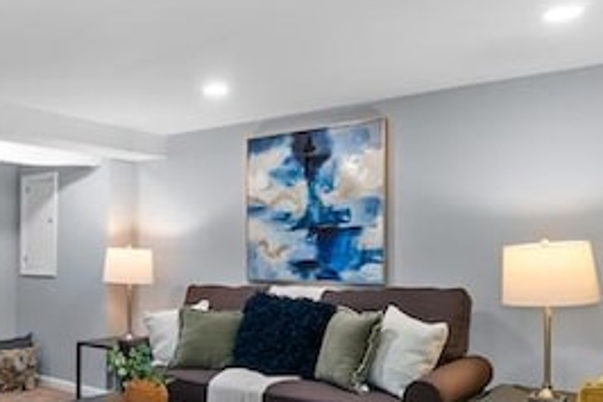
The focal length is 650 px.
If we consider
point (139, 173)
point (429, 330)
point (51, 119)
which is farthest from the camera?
point (139, 173)

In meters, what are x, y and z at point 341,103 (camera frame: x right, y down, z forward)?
(0.22, -0.62, 4.43)

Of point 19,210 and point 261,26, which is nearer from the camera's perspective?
point 261,26

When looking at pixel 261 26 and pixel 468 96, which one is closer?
pixel 261 26

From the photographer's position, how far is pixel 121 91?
3.93m

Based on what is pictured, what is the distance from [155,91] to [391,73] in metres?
1.39

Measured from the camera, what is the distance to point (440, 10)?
9.50 ft

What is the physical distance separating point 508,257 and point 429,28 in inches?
45.2

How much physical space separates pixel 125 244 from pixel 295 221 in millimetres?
1684

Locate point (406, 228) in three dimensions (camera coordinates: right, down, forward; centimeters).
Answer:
(62, 19, 421)

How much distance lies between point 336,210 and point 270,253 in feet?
1.90

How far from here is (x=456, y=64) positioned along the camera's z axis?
145 inches

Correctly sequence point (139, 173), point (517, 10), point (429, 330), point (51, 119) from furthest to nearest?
point (139, 173), point (51, 119), point (429, 330), point (517, 10)

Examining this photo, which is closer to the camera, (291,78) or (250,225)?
(291,78)

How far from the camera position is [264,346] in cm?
394

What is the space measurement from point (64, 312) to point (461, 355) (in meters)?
3.44

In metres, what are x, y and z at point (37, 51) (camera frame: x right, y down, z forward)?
(-1.33, -0.75, 3.12)

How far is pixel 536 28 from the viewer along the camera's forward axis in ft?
10.4

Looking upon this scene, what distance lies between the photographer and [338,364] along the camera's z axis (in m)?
3.61

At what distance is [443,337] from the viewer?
11.6 ft

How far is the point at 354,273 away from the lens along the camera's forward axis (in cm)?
430

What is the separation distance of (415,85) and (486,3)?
1.23 meters

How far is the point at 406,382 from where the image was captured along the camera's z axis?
3409mm
